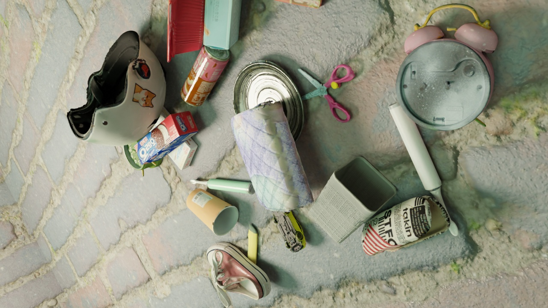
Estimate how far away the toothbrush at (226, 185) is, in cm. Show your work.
Edge pixels: (190, 181), (253, 188)
True size across the line of sight ≈ 15.2 cm
Size in pixels = √((253 - 190)² + (188 - 181)²) = 63 px
Focal length ≈ 390 px
Distance from the camera = focal length × true size / size in pixels = 390 × 15.2 / 63 = 94.1 cm
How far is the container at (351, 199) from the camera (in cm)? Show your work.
Edge pixels: (319, 227), (377, 169)
True size across the line of sight ≈ 13.8 cm
Size in pixels = √((377 - 319)² + (227 - 169)²) = 82 px
Distance from the camera = focal length × true size / size in pixels = 390 × 13.8 / 82 = 65.6 cm
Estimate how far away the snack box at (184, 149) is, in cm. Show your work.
Edge pixels: (156, 120), (192, 160)
True size across the line of sight ≈ 13.6 cm
Size in pixels = √((192 - 156)² + (160 - 120)²) = 54 px
Distance from the camera = focal length × true size / size in pixels = 390 × 13.6 / 54 = 98.2 cm
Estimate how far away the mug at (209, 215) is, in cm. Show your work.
Edge pixels: (193, 190), (233, 227)
True size across the line of sight ≈ 13.3 cm
Size in pixels = √((233 - 193)² + (227 - 190)²) = 54 px
Distance from the camera = focal length × true size / size in pixels = 390 × 13.3 / 54 = 96.1 cm
